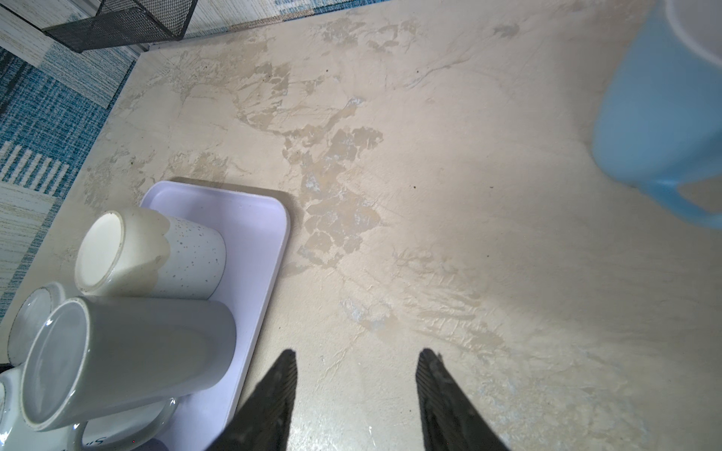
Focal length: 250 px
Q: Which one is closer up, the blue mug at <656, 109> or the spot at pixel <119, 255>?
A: The blue mug at <656, 109>.
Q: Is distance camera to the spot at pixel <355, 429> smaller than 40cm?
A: Yes.
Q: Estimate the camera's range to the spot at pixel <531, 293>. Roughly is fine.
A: Around 18cm.
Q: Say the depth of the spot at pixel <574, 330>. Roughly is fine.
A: Around 17cm.
